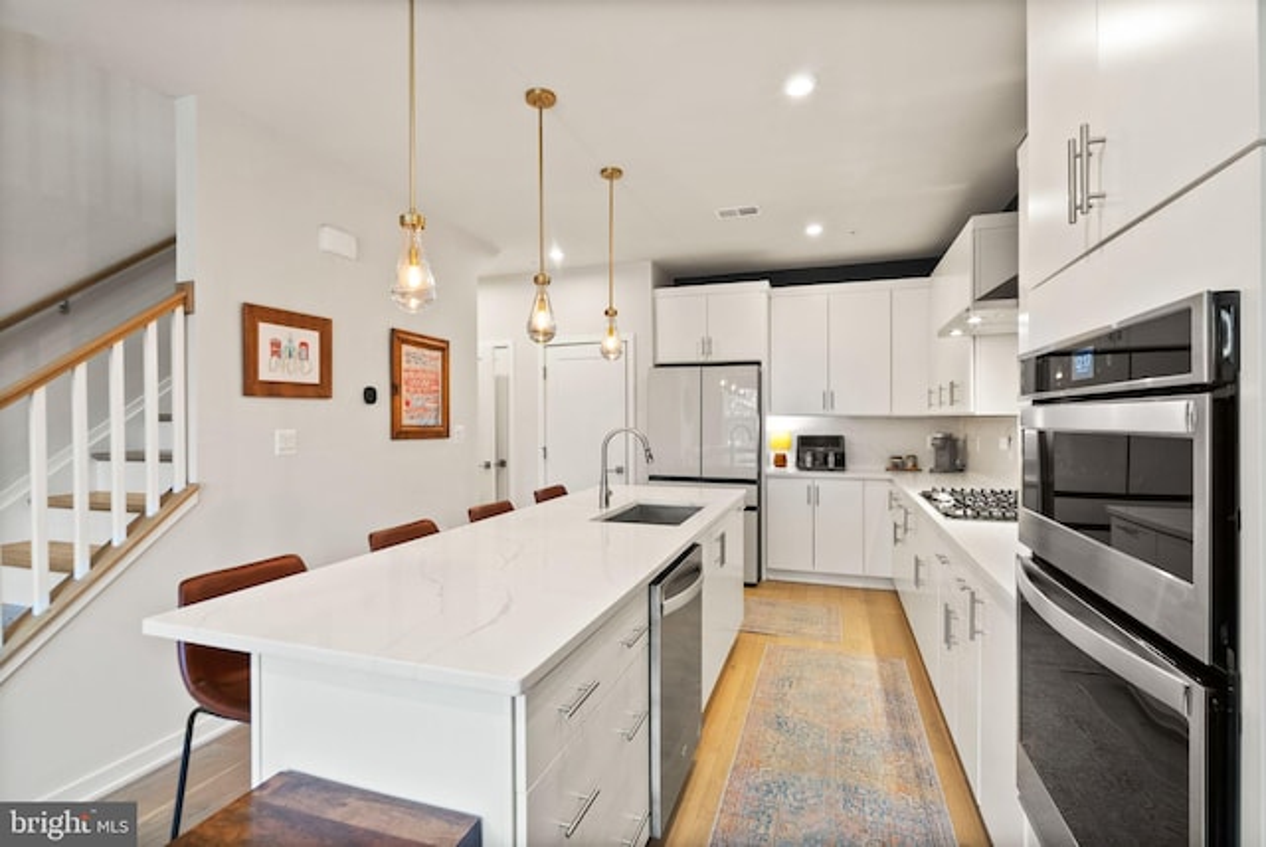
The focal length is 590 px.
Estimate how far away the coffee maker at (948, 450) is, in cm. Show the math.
Endpoints: (948, 432), (948, 473)
Physical size ≈ 31.7 cm
Size in the image = 473 - 432 = 41 px
Depth = focal length · physical size / size in the image = 590 · 31.7 / 41 = 456.2 cm
